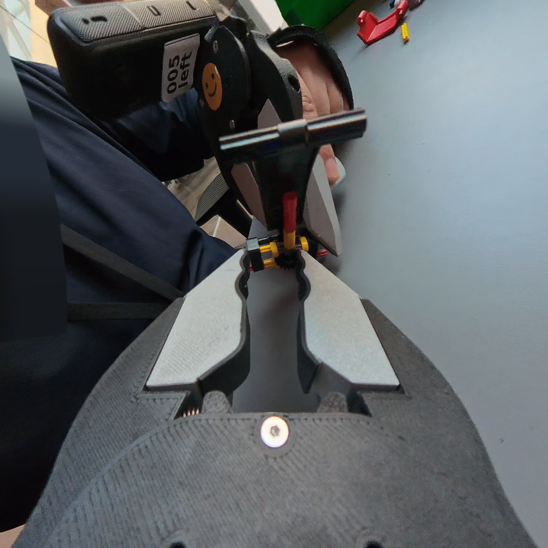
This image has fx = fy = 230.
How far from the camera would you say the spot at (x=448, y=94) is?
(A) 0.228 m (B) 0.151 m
B
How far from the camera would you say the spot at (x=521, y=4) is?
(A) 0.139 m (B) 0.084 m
A
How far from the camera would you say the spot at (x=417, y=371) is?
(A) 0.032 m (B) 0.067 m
B
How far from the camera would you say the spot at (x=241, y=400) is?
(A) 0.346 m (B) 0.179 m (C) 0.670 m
B
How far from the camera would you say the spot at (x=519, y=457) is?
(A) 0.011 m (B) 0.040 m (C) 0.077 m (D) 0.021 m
C
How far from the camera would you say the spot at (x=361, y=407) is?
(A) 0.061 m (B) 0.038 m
A
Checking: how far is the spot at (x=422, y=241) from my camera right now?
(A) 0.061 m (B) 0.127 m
B
